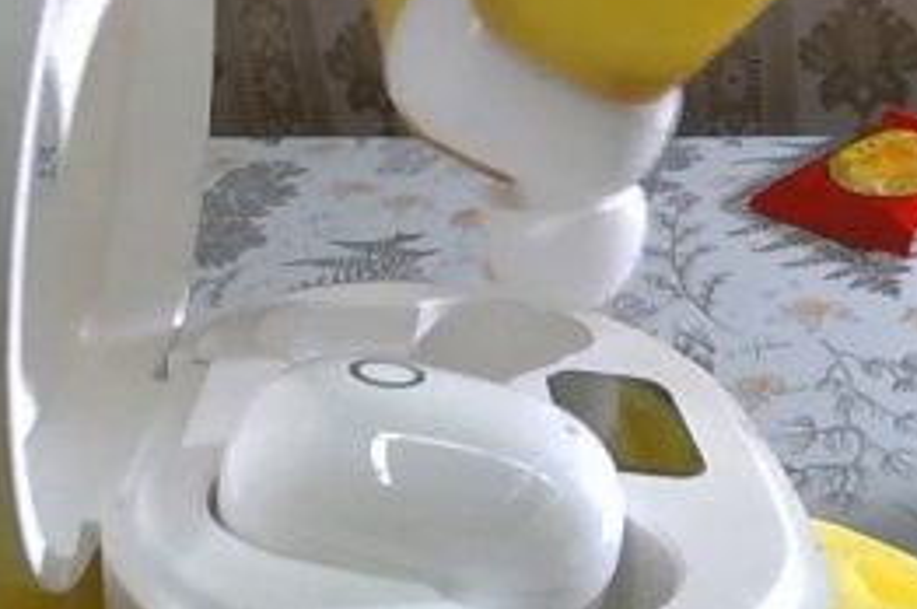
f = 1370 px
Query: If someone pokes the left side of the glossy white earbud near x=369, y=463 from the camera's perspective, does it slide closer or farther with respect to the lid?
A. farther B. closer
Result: A
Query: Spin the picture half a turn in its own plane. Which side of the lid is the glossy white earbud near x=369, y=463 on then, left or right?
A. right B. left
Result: B
